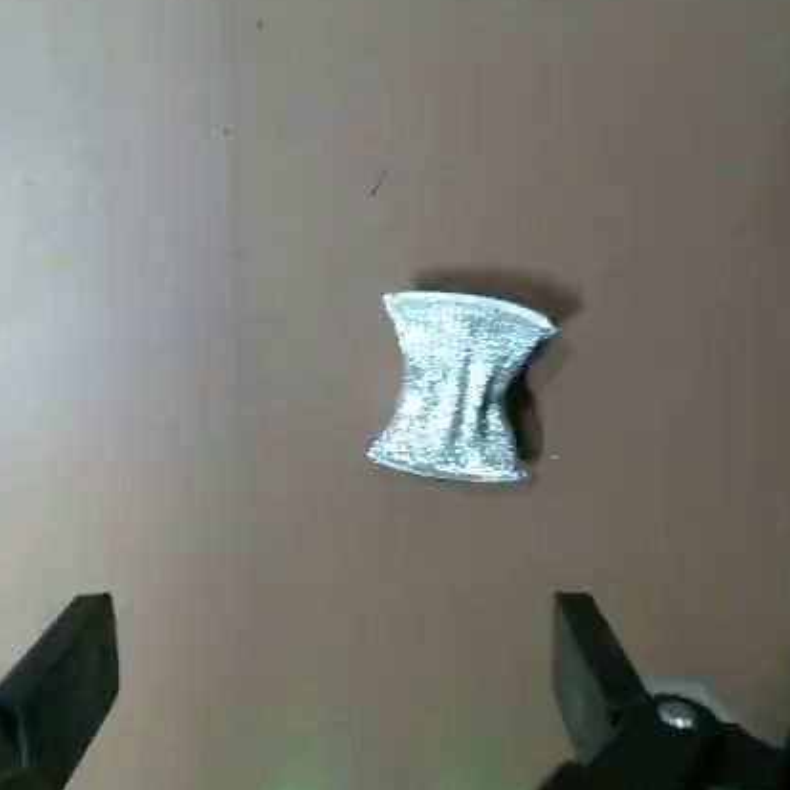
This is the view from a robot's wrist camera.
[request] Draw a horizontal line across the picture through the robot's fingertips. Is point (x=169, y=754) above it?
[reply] no
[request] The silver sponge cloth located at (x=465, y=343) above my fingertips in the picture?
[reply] yes
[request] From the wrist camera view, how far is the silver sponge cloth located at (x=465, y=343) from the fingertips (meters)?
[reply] 0.256
